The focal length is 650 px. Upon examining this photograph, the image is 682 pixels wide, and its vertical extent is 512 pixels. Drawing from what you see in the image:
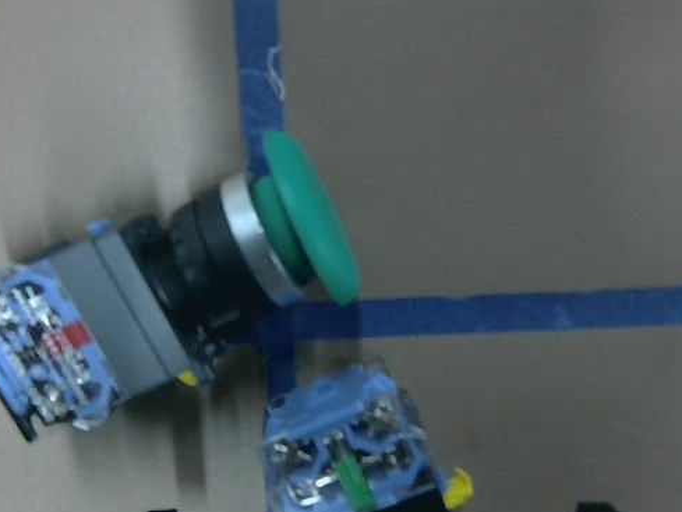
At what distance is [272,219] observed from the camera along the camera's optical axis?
12.3 centimetres

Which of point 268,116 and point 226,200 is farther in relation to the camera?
point 268,116

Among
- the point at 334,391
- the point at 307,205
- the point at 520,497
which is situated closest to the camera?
the point at 307,205

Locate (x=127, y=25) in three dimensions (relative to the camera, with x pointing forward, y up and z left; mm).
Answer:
(147, 52, 48)

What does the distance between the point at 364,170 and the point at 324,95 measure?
0.020 meters

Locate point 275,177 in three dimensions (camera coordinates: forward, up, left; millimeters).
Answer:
(121, 15, 12)

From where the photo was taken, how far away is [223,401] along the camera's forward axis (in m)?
0.162

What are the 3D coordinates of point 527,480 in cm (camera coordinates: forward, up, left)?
(17.0, -5.9, -4.9)

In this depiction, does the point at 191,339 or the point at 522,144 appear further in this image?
the point at 522,144

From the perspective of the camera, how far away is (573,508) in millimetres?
172

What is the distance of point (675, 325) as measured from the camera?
0.165 meters

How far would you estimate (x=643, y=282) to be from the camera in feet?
0.534

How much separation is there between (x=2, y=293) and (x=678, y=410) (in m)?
0.164

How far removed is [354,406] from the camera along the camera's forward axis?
0.135 meters

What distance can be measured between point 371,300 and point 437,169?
35 mm

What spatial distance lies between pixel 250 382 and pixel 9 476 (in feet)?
0.221

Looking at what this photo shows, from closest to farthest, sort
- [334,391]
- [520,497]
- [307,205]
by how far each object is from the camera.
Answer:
[307,205], [334,391], [520,497]

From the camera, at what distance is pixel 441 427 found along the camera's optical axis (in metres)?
0.166

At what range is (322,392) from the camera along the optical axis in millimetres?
151

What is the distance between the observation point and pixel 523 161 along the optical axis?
15.7 centimetres

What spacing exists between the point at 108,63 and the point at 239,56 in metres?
0.030
